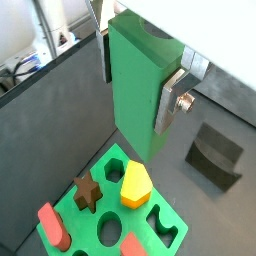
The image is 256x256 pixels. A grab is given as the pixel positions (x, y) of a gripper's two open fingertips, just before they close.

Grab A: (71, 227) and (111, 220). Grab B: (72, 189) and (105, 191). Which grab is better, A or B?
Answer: B

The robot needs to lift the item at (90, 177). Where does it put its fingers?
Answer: [[71, 207], [103, 183]]

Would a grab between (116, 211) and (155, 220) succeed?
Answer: No

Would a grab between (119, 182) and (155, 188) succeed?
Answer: Yes

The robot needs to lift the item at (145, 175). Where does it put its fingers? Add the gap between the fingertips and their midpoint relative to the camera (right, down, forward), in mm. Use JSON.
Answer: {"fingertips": [[118, 184], [155, 193]], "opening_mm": 82, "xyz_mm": [26, 99, 345]}

